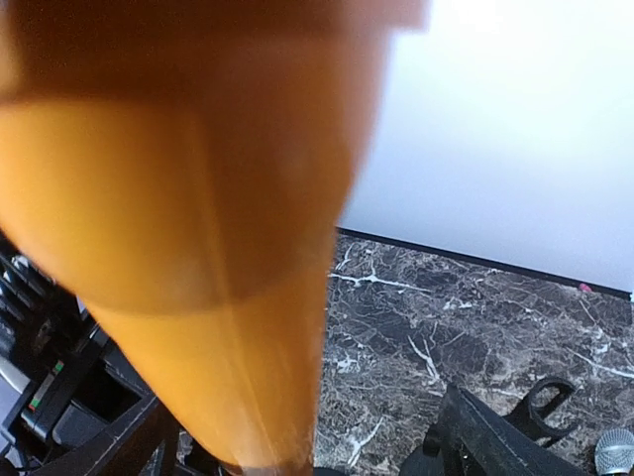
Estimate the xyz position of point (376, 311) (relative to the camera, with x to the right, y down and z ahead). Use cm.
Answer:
(10.3, 10.9, 49.4)

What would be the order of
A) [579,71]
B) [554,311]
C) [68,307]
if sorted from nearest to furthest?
[68,307] → [579,71] → [554,311]

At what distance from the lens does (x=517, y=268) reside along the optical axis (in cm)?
48.4

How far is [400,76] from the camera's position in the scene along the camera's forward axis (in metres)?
0.428

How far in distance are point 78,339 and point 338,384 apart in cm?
34.8

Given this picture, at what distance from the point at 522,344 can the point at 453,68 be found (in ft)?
1.226

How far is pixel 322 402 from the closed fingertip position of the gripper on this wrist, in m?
0.348

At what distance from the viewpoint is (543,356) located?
0.349 metres

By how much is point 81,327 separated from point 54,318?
0.062 metres

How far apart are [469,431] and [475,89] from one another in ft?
1.385

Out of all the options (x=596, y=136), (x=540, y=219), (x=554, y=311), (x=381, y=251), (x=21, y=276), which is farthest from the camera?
(x=381, y=251)

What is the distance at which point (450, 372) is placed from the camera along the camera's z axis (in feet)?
1.257

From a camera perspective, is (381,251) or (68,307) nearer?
(68,307)

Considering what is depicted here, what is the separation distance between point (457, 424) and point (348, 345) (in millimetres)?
387

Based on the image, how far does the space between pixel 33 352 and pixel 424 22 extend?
48.2 centimetres

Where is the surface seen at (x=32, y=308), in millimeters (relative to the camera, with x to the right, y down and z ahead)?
(-83, 21, 77)

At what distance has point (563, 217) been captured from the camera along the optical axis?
0.396 m

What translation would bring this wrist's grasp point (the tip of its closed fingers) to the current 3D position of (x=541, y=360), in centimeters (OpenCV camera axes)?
(30.0, 10.4, 25.3)

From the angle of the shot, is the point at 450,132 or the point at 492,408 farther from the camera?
the point at 450,132

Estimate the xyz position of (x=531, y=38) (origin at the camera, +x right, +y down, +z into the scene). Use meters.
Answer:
(0.261, -0.234, 0.289)

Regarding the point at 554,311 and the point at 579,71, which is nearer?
the point at 579,71

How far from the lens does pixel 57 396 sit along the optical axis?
0.116 meters

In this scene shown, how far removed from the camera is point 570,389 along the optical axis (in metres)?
0.144

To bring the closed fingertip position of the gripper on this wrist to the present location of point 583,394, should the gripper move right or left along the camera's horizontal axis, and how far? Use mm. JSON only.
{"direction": "right", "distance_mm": 336}

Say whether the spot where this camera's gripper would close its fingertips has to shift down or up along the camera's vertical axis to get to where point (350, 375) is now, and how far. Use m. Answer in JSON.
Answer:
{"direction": "down", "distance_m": 0.128}

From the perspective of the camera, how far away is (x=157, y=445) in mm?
85

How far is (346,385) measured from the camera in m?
0.413
